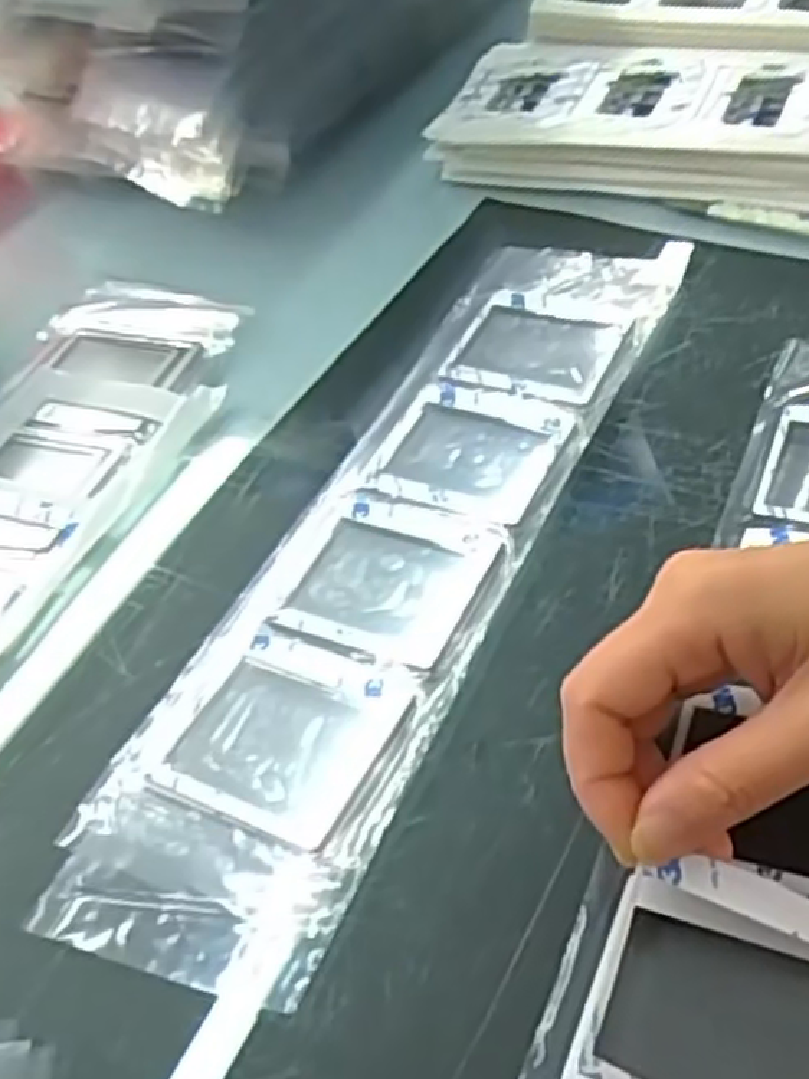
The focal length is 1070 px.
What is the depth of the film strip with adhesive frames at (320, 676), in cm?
39.0
